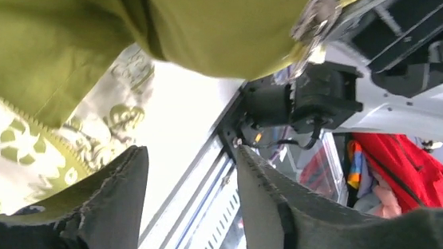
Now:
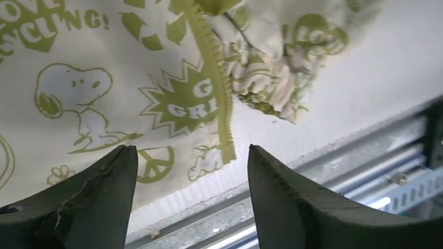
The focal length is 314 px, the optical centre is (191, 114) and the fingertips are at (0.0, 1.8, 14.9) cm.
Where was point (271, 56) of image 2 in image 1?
[104, 138]
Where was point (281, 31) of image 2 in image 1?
[103, 121]
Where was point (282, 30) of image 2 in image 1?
[104, 120]
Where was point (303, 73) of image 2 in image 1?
[128, 139]
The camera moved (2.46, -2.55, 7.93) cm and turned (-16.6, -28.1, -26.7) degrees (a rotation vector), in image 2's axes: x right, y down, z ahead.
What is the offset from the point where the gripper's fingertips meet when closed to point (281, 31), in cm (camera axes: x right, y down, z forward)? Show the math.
Match in image 1: (103, 121)
Lens distortion: small
With the camera's turn undone = (103, 121) rotated by (16.6, 28.1, 26.7) degrees = (284, 24)
Shift in y = 24 − 31 = -7 px, too small to triangulate
Estimated depth ≈ 16.4 cm
Right of the camera = (x − centre x) × depth ÷ focal length = (281 − 191) × 16.4 ÷ 314 = 4.7 cm
Down from the camera = (y − centre y) × depth ÷ focal length = (31 − 114) × 16.4 ÷ 314 = -4.3 cm
Offset = (right, down, depth) − fingertips = (4.7, -4.3, 16.4) − (0.0, 1.8, 14.9) = (4.7, -6.1, 1.5) cm
Would the fingertips close on that exact spot? no
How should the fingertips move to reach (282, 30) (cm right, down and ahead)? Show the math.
Match in image 1: (104, 120)
Lens distortion: small
With the camera's turn undone = (104, 120) rotated by (16.6, 28.1, 26.7) degrees = (286, 24)
Shift in y = 24 − 30 = -6 px, too small to triangulate
Estimated depth ≈ 16.5 cm
Right of the camera = (x − centre x) × depth ÷ focal length = (282 − 191) × 16.5 ÷ 314 = 4.8 cm
Down from the camera = (y − centre y) × depth ÷ focal length = (30 − 114) × 16.5 ÷ 314 = -4.4 cm
Offset = (right, down, depth) − fingertips = (4.8, -4.4, 16.5) − (0.0, 1.8, 14.9) = (4.8, -6.2, 1.6) cm
Would the fingertips close on that exact spot? no
